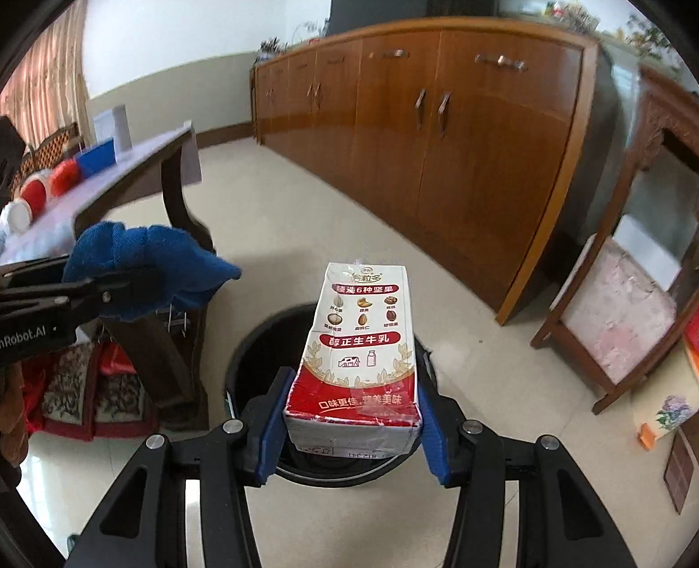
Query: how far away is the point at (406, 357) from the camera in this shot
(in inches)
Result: Around 4.3 inches
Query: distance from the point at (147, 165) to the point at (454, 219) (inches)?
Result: Around 28.6 inches
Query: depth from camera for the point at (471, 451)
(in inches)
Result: Around 2.5 inches
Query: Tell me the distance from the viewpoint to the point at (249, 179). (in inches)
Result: Around 55.6 inches
